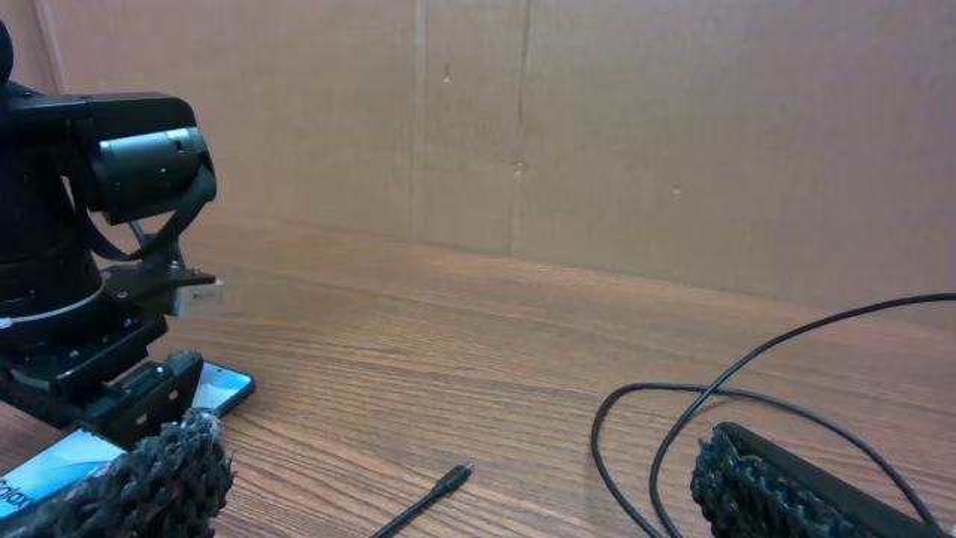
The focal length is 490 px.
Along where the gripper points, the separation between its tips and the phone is 154mm.
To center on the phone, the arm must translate left.
